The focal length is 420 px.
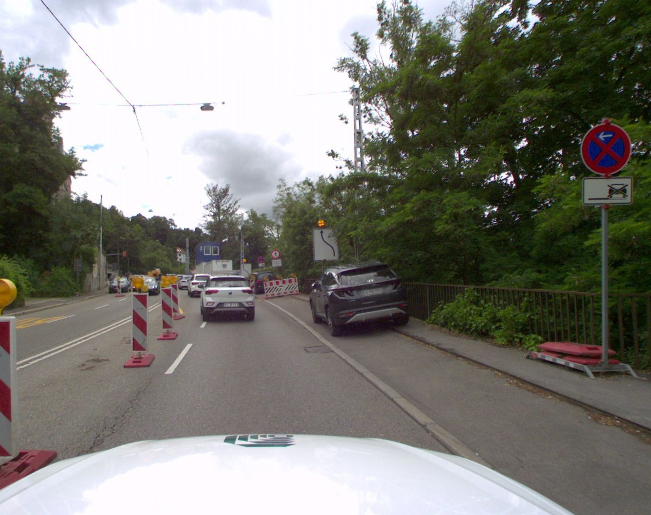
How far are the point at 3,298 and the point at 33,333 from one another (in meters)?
10.7

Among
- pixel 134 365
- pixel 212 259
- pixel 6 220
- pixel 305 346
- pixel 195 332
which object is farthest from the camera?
pixel 212 259

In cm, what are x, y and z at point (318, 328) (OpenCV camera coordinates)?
(-28, 192, 1163)

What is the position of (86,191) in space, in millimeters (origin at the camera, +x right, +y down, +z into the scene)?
(-21464, -5896, 35019)

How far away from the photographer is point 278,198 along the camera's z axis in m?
32.5

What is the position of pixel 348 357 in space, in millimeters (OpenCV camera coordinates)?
(340, 1754, 7679)

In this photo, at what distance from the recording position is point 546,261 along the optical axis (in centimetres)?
1176

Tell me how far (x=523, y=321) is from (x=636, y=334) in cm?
282

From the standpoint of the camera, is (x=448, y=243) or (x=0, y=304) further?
(x=0, y=304)

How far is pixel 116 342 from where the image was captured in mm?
9258

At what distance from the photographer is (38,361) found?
6.90 m

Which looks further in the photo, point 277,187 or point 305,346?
point 277,187

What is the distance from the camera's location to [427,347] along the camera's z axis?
8.04 meters

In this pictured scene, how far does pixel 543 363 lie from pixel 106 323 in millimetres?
12357

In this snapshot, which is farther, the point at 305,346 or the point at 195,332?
the point at 195,332

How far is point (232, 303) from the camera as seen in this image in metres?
13.2

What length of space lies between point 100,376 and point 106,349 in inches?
102

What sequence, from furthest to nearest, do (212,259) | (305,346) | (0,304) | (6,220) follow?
(212,259) → (6,220) → (0,304) → (305,346)

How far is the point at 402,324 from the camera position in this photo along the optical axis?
1047 cm

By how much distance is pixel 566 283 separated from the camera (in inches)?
306

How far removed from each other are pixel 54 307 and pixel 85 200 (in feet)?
53.0

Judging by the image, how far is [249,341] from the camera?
9.68m

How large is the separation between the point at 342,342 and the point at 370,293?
132cm
